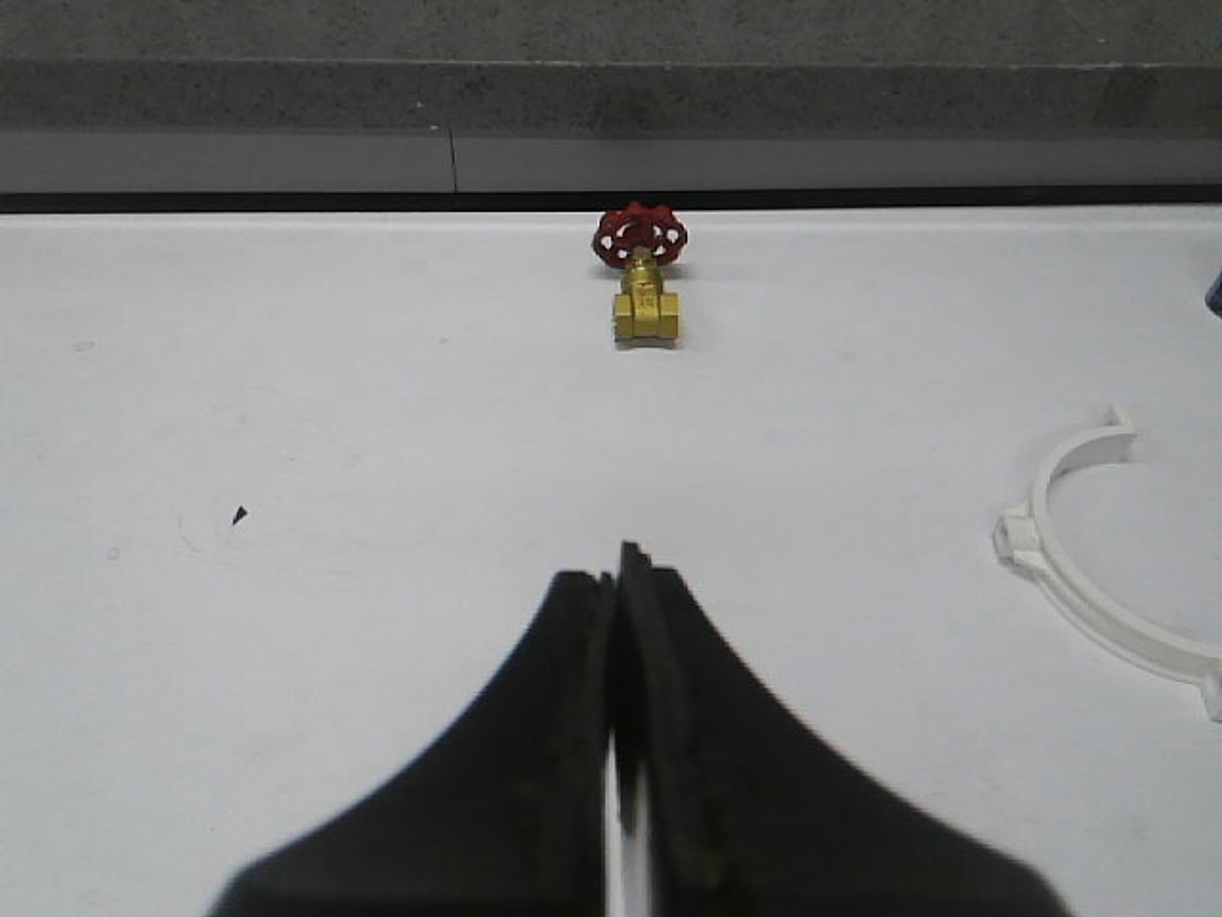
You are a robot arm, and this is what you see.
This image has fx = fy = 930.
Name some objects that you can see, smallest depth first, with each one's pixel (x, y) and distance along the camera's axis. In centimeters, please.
- black object: [751, 814], 6.6 cm
- white curved plastic part: [1024, 535], 40.0 cm
- brass valve with red handle: [636, 239], 51.2 cm

